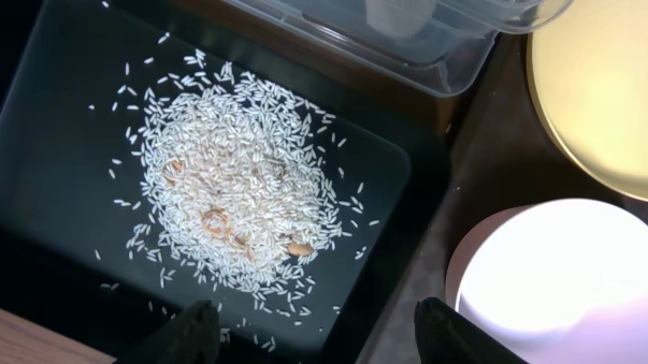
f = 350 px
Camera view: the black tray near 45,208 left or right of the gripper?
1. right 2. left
2
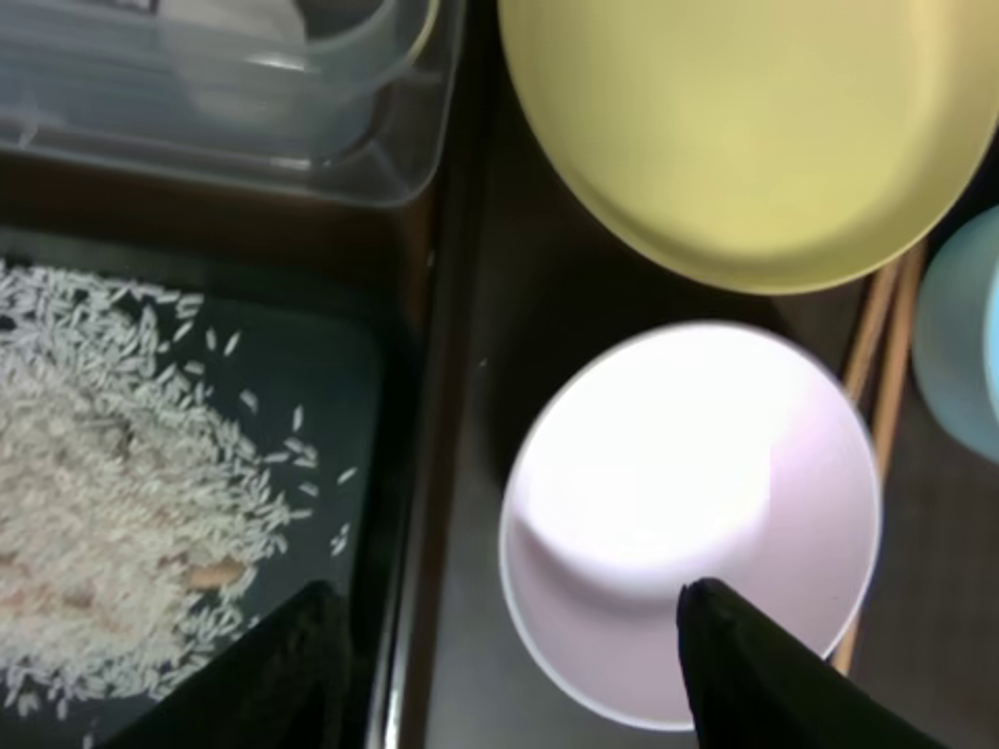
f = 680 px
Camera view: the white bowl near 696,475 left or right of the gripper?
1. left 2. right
2
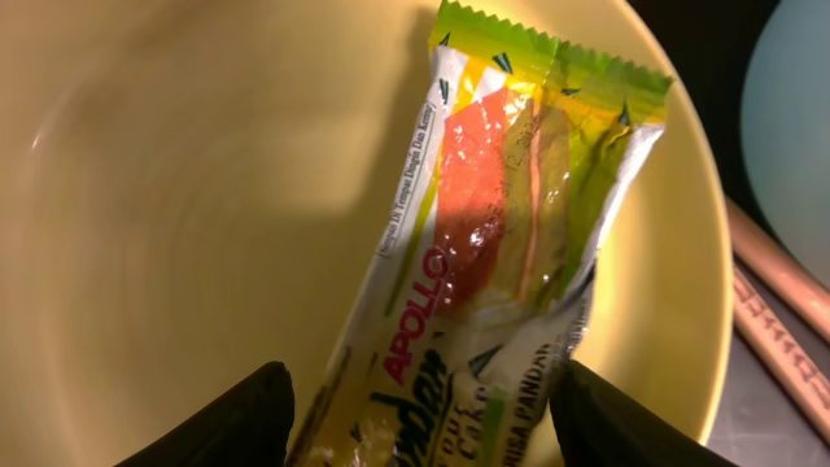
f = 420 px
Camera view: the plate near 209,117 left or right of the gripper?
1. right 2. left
2
